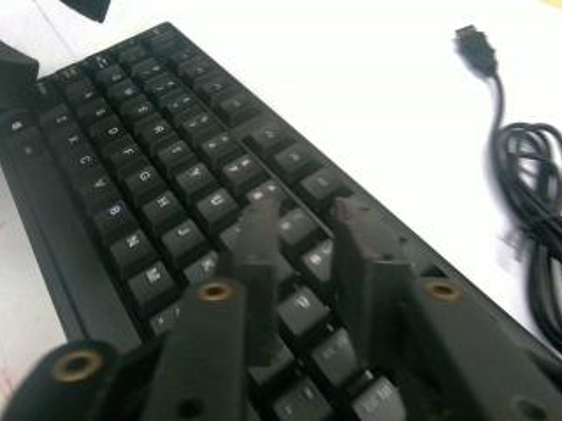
- What's the spatial distance between the point at <81, 134> and the point at <315, 271>? Measure in millimetres. A rough figure will do. Format: JSON
- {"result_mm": 139}
- What is the distance between the camera and the point at <237, 328>? Measure in millimetres. A rough figure will do. Format: JSON
- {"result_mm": 61}
- Would you say the point at <315, 271> is behind the point at <299, 402>, depth-wise, from the camera's view? Format: JSON
- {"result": true}
- In the actual world, the point at <425, 320> is how far from the point at <237, 328>? Measure in millimetres. A rough figure will do. Format: JSON
- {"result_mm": 31}
- How far into the scene is the point at <81, 211>, counting from the camera? Measure in millimetres. A rough figure will do. Format: JSON
- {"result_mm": 168}
- Can you tell how far the point at <81, 134> is from the camera? Measure in millimetres. A rough figure will do. Format: JSON
- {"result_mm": 191}
- Q: distance between the point at <299, 402> and the point at <260, 137>? Measure in millimetres. A rough figure will do. Format: JSON
- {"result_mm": 113}
